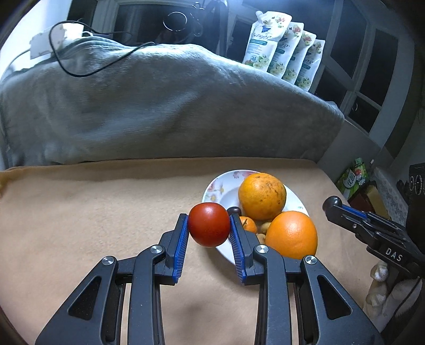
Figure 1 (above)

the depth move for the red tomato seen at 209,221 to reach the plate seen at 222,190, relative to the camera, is farther
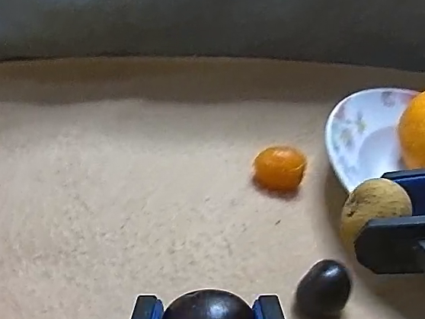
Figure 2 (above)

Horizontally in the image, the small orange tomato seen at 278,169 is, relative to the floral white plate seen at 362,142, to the left.
